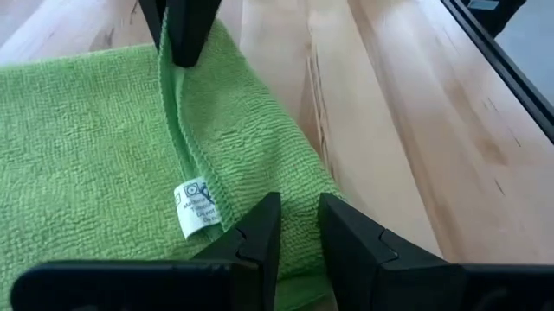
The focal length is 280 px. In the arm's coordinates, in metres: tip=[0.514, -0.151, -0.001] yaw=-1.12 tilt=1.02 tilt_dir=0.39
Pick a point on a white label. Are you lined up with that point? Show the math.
White label: at (196, 212)
Spot straight below the gripper: (304, 208)
Gap right in the picture: about -0.042 m
Gap up in the picture: about -0.003 m
Picture right, in the arm's axes = (cos(yaw), sin(yaw)) = (cos(-1.12), sin(-1.12)) = (0.436, -0.900)
Picture up, in the arm's axes = (-sin(yaw), cos(yaw)) = (0.900, 0.436)
Move = gap right * picture right + gap up * picture up = -0.042 * (0.436, -0.900) + (-0.003) * (0.900, 0.436) = (-0.021, 0.036) m
Goal = tip + move = (0.514, -0.151) + (-0.021, 0.036) = (0.493, -0.115) m
Length of the move = sqrt((-0.021)^2 + 0.036^2) = 0.042 m
Lined up (within 0.02 m)? 0.042 >= 0.02, so no
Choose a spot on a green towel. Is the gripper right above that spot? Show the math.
Green towel: at (124, 124)
Spot straight below the gripper: (304, 208)
Gap right in the picture: about -0.084 m
Gap up in the picture: about 0.042 m
Picture right, in the arm's axes = (cos(yaw), sin(yaw)) = (cos(-1.12), sin(-1.12)) = (0.436, -0.900)
Picture up, in the arm's axes = (-sin(yaw), cos(yaw)) = (0.900, 0.436)
Move = gap right * picture right + gap up * picture up = -0.084 * (0.436, -0.900) + 0.042 * (0.900, 0.436) = (0.001, 0.094) m
Goal = tip + move = (0.514, -0.151) + (0.001, 0.094) = (0.515, -0.057) m
Length of the move = sqrt(0.001^2 + 0.094^2) = 0.094 m
Lined up (within 0.02 m)? 0.094 >= 0.02, so no
